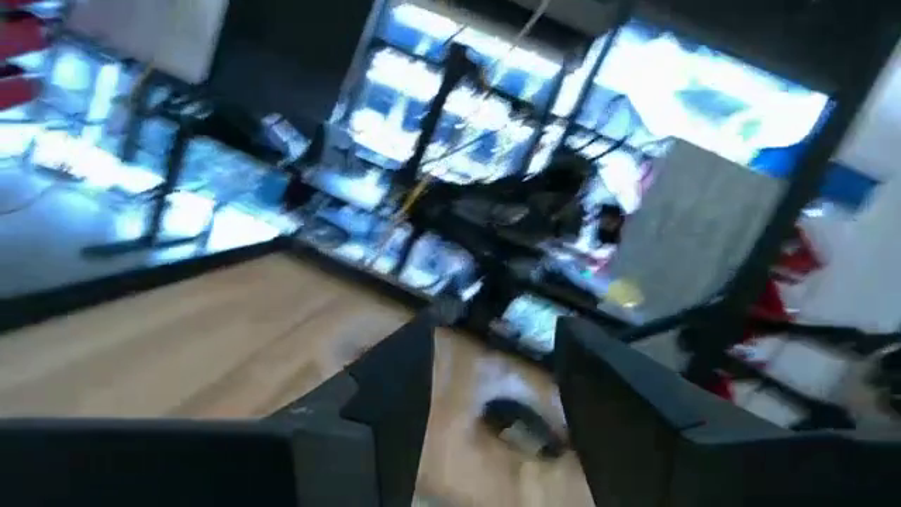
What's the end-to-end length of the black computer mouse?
9.8 centimetres

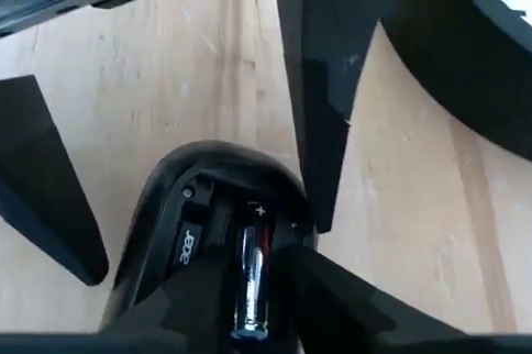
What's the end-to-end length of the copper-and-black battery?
3.5 centimetres

